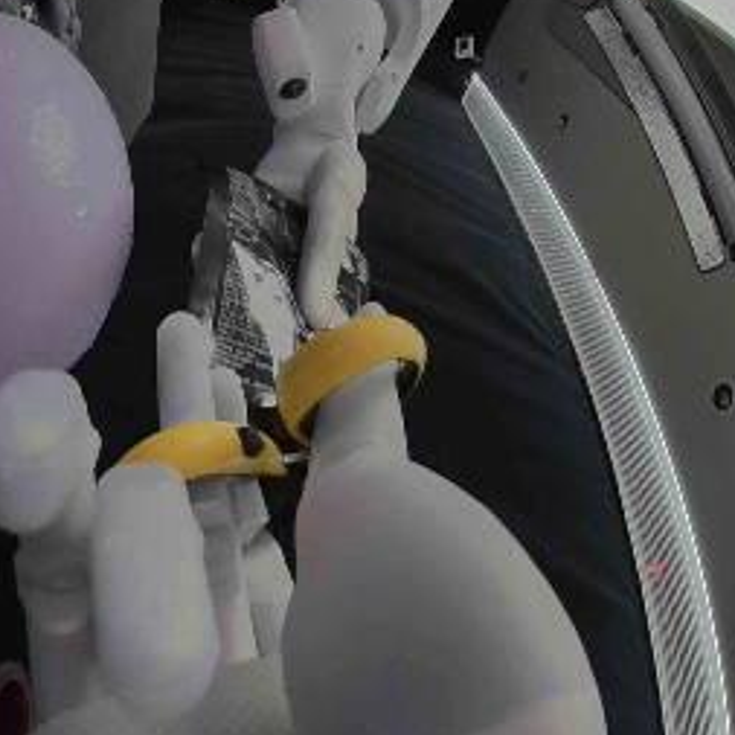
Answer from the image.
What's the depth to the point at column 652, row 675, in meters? Approximately 0.966 meters
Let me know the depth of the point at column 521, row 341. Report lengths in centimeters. Approximately 145.5 centimeters
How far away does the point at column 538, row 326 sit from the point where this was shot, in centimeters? Approximately 157.6 centimeters
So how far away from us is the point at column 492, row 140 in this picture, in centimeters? Approximately 236.9 centimeters
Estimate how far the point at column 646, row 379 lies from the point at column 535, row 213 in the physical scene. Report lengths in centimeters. Approximately 94.3 centimeters
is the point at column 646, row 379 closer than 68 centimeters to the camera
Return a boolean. False
